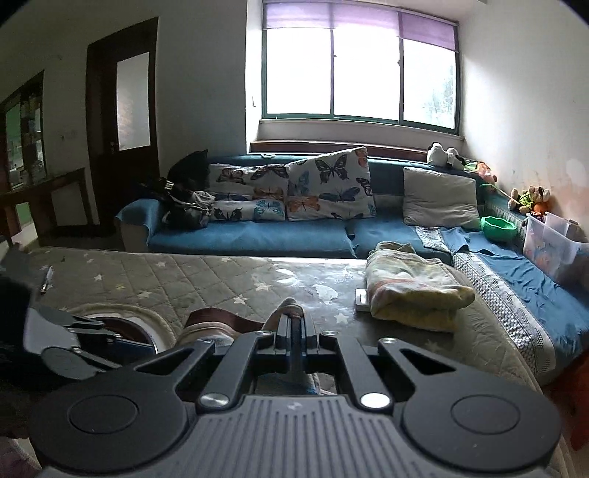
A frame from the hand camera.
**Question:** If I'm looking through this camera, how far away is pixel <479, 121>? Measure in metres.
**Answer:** 1.85m

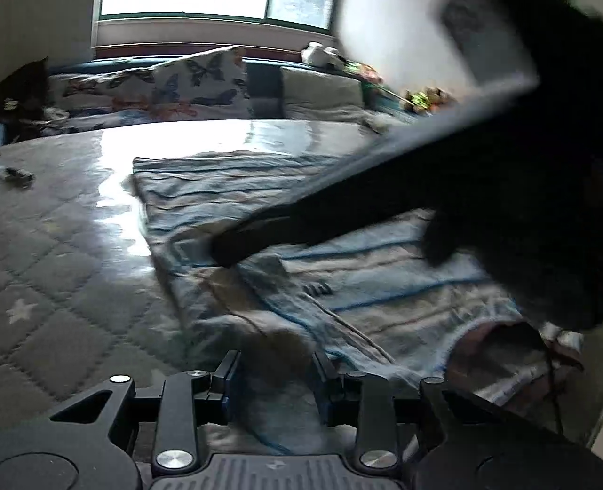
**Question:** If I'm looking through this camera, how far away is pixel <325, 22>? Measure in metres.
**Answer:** 2.77m

